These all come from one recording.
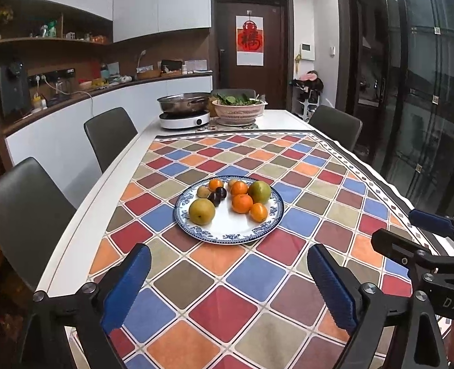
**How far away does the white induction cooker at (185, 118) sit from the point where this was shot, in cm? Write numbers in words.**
Eighty-seven centimetres.

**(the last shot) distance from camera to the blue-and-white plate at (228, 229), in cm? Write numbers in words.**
Thirty-seven centimetres.

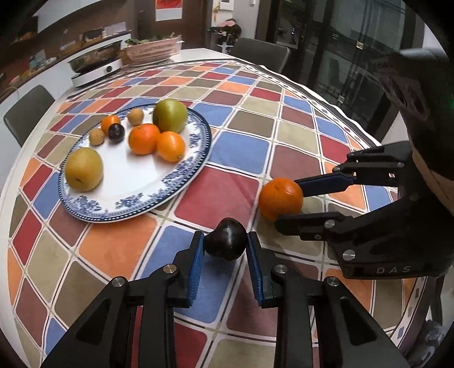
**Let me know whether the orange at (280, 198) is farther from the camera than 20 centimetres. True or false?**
False.

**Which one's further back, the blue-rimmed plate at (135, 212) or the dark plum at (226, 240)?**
The blue-rimmed plate.

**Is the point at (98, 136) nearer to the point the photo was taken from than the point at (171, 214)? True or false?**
False.

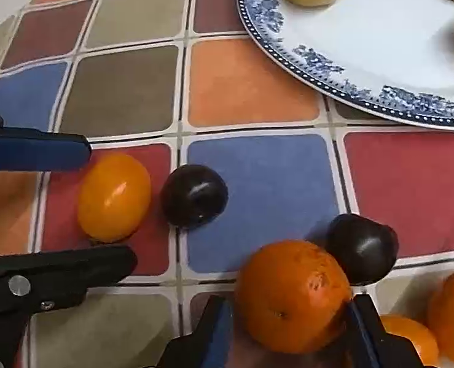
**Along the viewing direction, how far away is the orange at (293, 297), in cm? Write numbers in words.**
Twelve centimetres.

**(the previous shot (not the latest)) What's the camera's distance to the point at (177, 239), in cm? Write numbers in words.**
Fourteen centimetres.

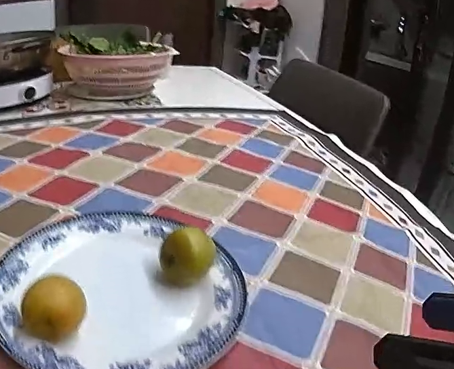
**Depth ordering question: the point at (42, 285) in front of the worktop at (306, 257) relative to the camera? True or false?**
True.

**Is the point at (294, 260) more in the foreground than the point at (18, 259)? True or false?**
False.

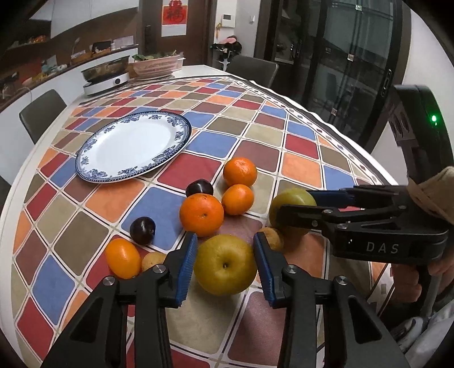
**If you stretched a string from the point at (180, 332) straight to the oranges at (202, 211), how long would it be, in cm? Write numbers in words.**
Eleven centimetres.

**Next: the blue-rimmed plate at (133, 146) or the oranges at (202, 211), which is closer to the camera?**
The oranges.

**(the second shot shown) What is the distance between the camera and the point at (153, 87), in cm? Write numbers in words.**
Thirty-five centimetres.

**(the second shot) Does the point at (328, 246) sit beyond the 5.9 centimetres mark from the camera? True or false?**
True.

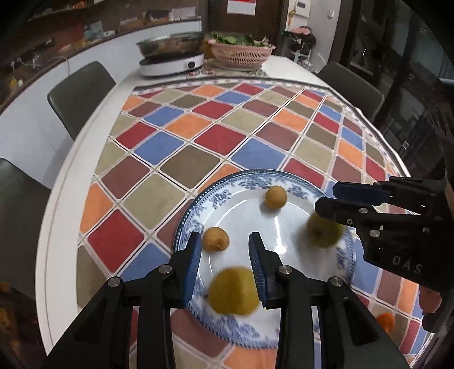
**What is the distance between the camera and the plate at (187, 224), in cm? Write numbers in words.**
Nineteen centimetres.

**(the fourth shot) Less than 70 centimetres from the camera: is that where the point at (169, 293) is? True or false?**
True.

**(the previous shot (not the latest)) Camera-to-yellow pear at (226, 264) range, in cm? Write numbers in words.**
Eleven centimetres.

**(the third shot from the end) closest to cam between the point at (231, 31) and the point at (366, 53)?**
The point at (366, 53).

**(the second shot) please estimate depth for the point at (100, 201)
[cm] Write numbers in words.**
Fourteen centimetres.

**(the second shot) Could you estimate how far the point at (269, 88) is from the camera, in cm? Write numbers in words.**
Thirty-eight centimetres.

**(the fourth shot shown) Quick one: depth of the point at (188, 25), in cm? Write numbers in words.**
Two hundred fifty centimetres.

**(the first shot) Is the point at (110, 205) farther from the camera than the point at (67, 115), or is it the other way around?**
The point at (67, 115).

